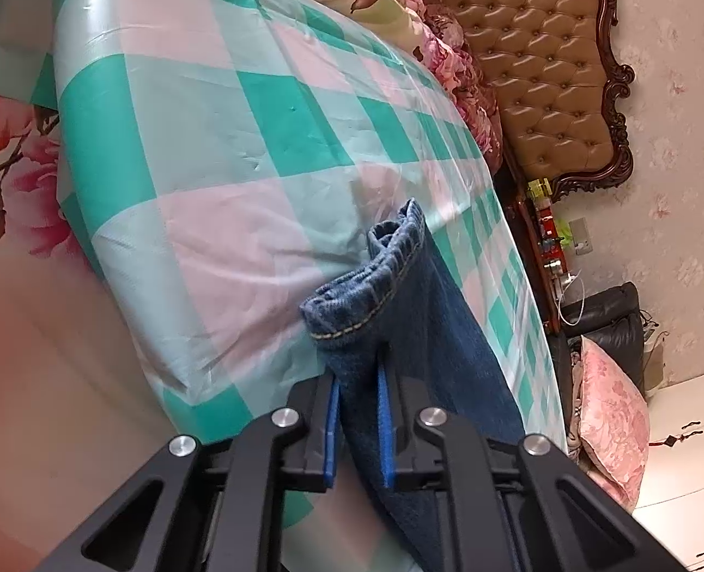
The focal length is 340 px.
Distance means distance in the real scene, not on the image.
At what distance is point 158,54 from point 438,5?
52.01 inches

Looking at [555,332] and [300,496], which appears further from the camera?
[555,332]

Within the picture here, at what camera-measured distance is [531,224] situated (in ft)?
3.567

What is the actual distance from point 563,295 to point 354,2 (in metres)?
1.408

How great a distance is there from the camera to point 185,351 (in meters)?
0.083

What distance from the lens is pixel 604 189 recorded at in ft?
3.863

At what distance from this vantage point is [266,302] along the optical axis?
0.107 meters

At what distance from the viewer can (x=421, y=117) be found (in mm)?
313

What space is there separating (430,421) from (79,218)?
0.114 m

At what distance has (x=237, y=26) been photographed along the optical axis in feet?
0.409

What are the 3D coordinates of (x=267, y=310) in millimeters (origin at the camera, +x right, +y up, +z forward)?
(-27, -8, 107)

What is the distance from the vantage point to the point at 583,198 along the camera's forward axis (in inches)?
49.21

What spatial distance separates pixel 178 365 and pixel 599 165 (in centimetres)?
159.4

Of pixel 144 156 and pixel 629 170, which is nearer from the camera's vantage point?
pixel 144 156

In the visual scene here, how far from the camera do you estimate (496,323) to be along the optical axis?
0.348 m

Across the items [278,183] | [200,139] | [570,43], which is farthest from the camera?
[570,43]

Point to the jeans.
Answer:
(417, 326)

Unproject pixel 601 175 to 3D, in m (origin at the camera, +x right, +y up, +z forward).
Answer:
(1.092, 0.474, 1.103)
